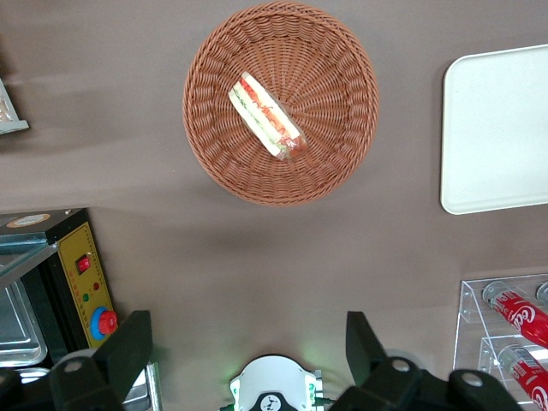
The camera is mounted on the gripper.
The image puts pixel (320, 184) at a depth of 0.54 m.
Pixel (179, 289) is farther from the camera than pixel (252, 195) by 0.12 m.
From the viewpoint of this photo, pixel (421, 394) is 0.10 m away.
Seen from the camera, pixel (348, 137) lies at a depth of 0.54 m.
